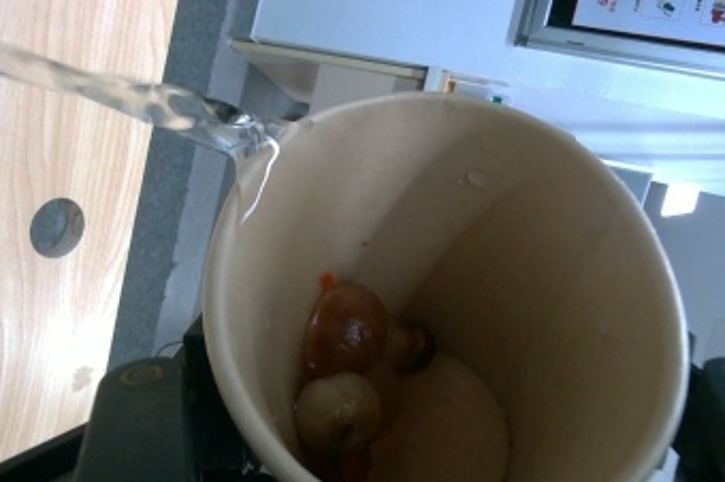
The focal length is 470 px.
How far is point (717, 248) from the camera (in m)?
1.74
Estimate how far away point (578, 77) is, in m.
1.33
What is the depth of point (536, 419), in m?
0.12
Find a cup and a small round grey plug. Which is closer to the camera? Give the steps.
Cup: pixel (523, 237), depth: about 11.5 cm
Small round grey plug: pixel (56, 227), depth: about 36.9 cm
Compare the depths: 11.5 < 36.9
Answer: cup
